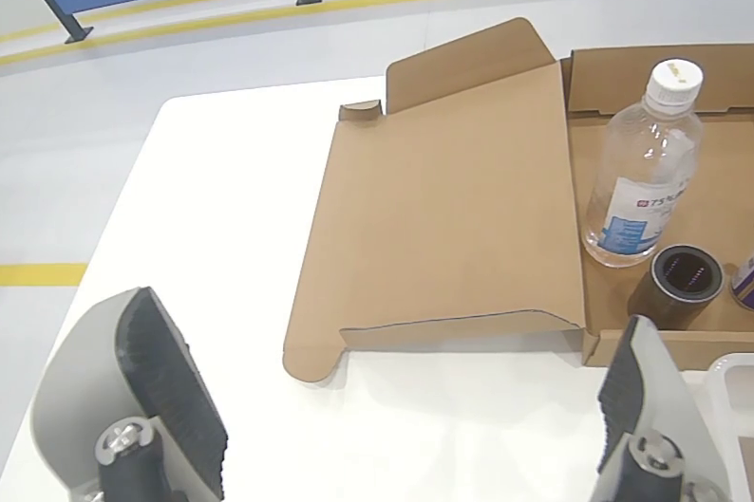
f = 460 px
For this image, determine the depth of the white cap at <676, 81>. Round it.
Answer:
27 cm
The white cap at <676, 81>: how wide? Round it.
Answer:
3 cm
